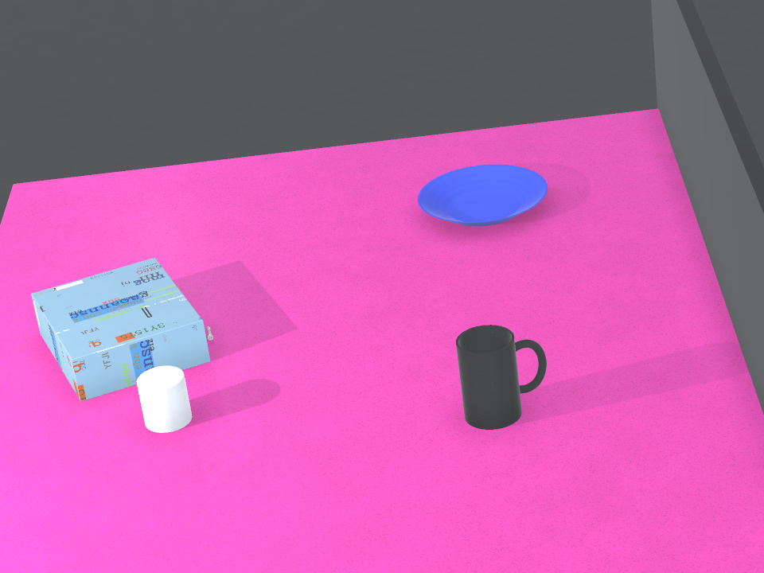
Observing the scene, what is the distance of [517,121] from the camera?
17.340 ft

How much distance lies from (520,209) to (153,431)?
67.1 centimetres

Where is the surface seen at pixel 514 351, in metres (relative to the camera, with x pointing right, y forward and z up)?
(0.153, 2.402, -0.075)

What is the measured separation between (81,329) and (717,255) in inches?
31.89

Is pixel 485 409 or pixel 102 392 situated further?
pixel 102 392

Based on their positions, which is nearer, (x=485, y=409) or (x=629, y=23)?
(x=485, y=409)

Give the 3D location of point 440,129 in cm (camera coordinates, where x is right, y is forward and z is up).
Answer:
(14.9, 529.9, 40.0)

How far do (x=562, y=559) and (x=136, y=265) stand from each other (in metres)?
0.837

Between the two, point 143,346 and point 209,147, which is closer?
point 143,346

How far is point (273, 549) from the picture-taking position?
7.432ft

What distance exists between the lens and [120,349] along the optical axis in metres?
2.584

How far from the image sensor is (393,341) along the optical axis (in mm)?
2634

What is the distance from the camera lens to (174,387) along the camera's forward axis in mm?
2481

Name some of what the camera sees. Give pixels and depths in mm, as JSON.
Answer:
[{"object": "cylinder", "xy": [164, 399], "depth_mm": 2481}, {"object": "box", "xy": [119, 327], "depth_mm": 2621}]

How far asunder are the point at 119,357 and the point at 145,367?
3.8 cm

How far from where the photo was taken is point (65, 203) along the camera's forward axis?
3.113m

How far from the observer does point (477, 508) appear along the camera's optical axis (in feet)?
7.507

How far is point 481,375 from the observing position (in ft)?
7.843
